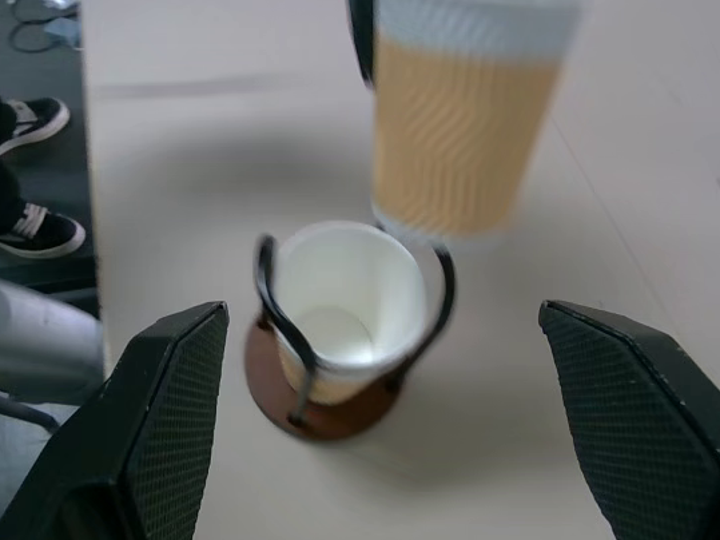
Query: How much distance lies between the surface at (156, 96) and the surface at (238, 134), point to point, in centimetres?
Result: 7.5 centimetres
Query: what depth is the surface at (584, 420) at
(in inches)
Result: 3.6 inches
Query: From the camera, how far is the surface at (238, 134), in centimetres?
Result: 41.2 centimetres
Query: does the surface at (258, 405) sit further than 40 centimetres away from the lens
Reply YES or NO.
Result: NO
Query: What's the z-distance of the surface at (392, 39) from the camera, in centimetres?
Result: 16.6 centimetres
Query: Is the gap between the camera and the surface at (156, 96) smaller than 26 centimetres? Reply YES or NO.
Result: NO
